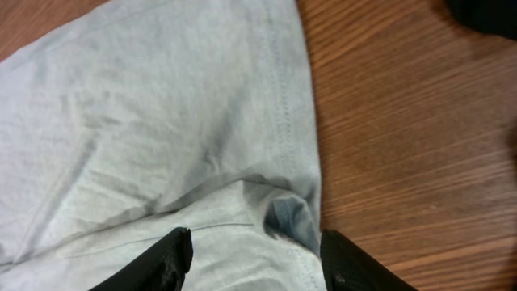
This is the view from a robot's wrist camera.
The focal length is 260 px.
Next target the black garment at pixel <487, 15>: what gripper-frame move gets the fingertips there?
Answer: Right: 4 inches, up: 3 inches, forward: 2 inches
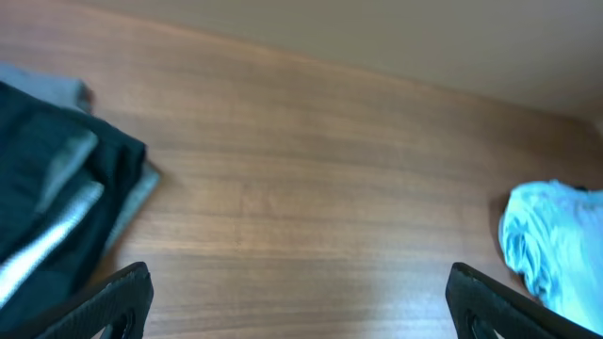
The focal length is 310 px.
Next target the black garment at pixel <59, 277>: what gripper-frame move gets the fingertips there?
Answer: Left: 8 inches, down: 5 inches, forward: 5 inches
